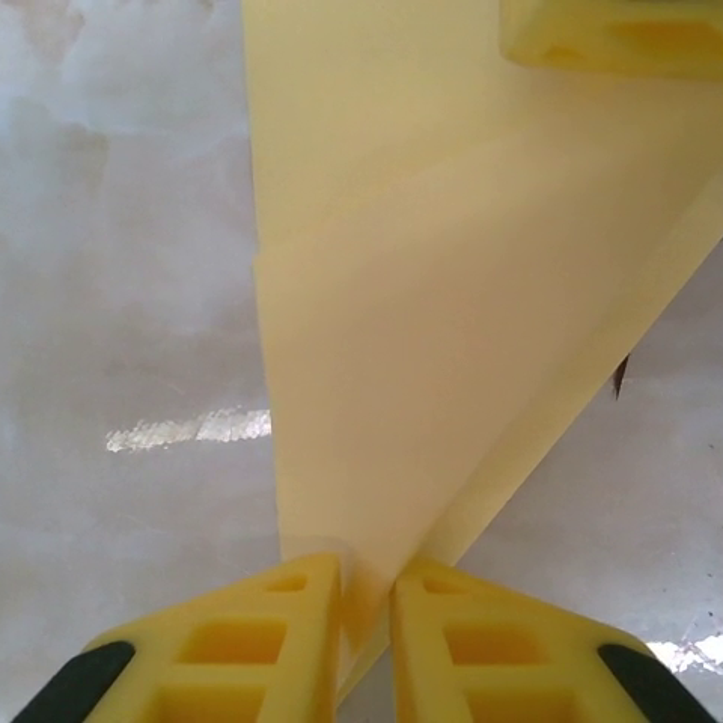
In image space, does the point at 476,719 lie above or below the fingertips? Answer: Below
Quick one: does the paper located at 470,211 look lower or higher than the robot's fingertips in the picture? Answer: Higher
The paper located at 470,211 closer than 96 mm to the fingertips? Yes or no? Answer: Yes
